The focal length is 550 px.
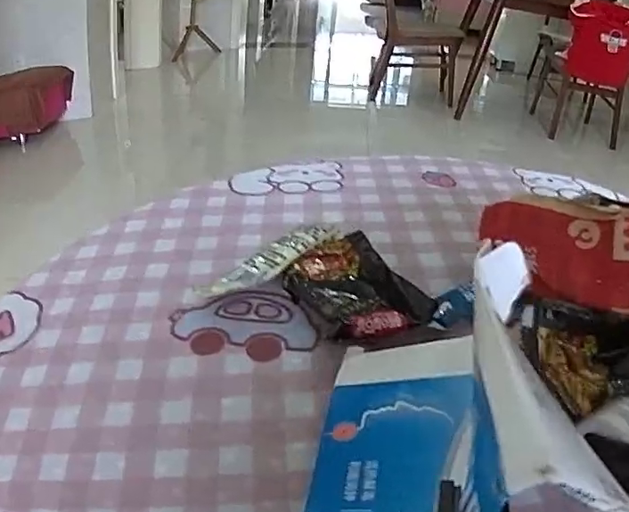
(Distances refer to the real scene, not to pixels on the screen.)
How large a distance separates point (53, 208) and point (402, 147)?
1.474 meters

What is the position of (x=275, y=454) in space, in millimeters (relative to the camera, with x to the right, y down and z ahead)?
(-15, 65, 177)

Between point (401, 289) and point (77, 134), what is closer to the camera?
point (401, 289)

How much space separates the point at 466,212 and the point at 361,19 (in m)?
5.021

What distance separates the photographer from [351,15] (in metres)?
4.887

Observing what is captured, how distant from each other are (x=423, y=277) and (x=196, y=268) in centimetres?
11.3

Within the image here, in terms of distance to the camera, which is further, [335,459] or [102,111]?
[102,111]

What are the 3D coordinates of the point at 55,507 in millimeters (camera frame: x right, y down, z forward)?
(-94, 78, 160)

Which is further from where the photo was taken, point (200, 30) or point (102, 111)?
point (200, 30)

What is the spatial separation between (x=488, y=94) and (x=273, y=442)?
341.1 centimetres

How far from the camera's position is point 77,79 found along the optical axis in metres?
2.745

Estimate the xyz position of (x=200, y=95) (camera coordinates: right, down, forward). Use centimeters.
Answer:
(-69.5, -93.3, 308.6)

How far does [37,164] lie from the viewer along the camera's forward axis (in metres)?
2.380

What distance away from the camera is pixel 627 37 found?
87.49 inches

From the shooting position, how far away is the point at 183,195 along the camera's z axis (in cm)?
34.0

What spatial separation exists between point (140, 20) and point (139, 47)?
0.208m

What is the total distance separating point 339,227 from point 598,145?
2799 millimetres

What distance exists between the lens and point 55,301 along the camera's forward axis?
0.259 metres

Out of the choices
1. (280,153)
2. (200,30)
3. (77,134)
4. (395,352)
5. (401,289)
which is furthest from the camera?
(200,30)

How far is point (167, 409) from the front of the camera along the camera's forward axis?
0.196 m

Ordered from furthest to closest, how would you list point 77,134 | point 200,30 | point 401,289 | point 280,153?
point 200,30 → point 77,134 → point 280,153 → point 401,289

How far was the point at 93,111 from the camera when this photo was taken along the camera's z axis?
9.419 feet

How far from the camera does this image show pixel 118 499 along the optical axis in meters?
0.163
